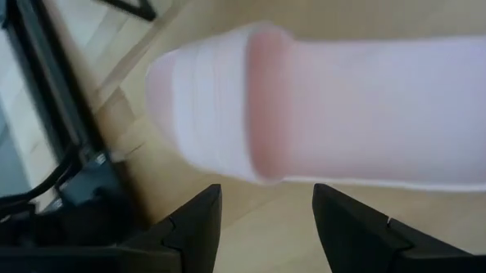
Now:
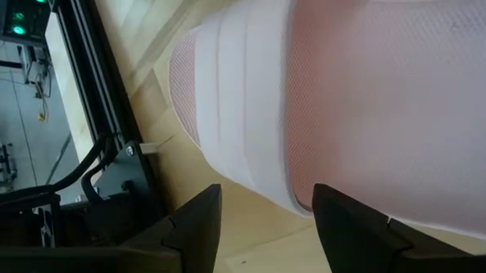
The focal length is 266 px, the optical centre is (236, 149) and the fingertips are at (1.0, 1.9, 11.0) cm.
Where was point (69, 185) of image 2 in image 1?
[39, 194]
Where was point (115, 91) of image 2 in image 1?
[77, 106]
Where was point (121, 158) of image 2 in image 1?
[90, 167]
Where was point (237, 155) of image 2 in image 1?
[210, 148]
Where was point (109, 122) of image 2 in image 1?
[72, 135]
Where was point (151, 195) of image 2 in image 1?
[124, 198]
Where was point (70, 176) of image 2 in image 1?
[40, 187]
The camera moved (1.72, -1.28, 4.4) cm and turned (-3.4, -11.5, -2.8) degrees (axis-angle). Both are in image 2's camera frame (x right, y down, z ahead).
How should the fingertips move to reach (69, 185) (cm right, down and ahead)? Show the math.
Match in image 1: (39, 194)
Lens distortion: small
Without the rotation = (39, 194) rotated by (3.4, 11.5, 2.8) degrees = (111, 166)
Shift in x = 111 - 69 = 42 px
Pixels from centre = 111 - 236 = -125 px
Depth = (focal length · move right - pixels from centre · move ahead) / shift = (266 · 1.72 - (-125) · 4.4) / 42 = (457.52 - (-550)) / 42 = 1007.52 / 42 = 24.0 cm
Right of the camera ≈ -15.3 cm
Down from the camera ≈ 3.2 cm
Offset = (right, down, depth) - fingertips = (-15.3, 3.2, 24.0) - (1.0, 1.9, 11.0) = (-16.3, 1.3, 13.0) cm
Would closing now pinch that exact spot? no
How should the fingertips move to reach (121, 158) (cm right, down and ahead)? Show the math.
Match in image 1: (90, 167)
Lens distortion: small
Without the rotation = (90, 167) rotated by (3.4, 11.5, 2.8) degrees = (153, 145)
Shift in x = 153 - 121 = 32 px
Pixels from centre = 153 - 236 = -83 px
Depth = (focal length · move right - pixels from centre · move ahead) / shift = (266 · 1.72 - (-83) · 4.4) / 32 = (457.52 - (-365.2)) / 32 = 822.72 / 32 = 25.7 cm
Right of the camera = (x - centre x) · depth / focal length = (121 - 236) · 25.7 / 266 = -11.1 cm
Down from the camera = (y - centre y) · depth / focal length = (158 - 149) · 25.7 / 266 = 0.9 cm
Offset = (right, down, depth) - fingertips = (-11.1, 0.9, 25.7) - (1.0, 1.9, 11.0) = (-12.1, -1.0, 14.7) cm
Would closing now pinch that exact spot? no
